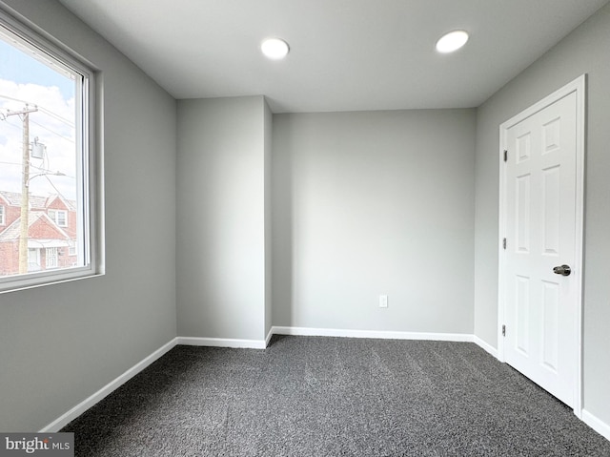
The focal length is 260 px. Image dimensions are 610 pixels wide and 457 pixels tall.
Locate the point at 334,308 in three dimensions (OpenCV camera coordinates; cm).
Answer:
(33, 90, 293)

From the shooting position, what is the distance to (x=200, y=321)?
8.86 ft

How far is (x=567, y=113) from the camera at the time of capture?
5.75 feet

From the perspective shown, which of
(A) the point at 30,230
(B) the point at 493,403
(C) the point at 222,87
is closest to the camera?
(A) the point at 30,230

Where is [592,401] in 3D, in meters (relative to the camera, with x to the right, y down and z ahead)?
(1.74, 1.04, 1.58)

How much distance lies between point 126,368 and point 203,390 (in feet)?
2.17

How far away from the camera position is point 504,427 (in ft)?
5.17

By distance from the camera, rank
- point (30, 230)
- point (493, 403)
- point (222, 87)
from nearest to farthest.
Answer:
point (30, 230), point (493, 403), point (222, 87)

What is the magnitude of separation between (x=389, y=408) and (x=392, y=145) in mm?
2430

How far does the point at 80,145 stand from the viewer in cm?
176

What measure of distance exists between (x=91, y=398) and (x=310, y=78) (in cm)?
287

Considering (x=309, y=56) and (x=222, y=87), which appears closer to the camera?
(x=309, y=56)

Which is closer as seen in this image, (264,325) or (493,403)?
(493,403)

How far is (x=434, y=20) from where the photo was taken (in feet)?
5.35

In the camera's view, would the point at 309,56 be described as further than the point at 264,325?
No

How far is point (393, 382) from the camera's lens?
2.04 m

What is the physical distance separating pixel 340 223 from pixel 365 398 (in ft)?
5.42

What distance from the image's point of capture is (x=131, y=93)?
6.83 ft

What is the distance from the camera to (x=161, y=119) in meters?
2.47

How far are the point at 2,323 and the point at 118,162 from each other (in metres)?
1.18

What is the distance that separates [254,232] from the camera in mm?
2627

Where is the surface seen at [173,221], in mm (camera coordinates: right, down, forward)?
(-1346, -69, 2686)

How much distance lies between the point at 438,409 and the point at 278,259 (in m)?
1.92
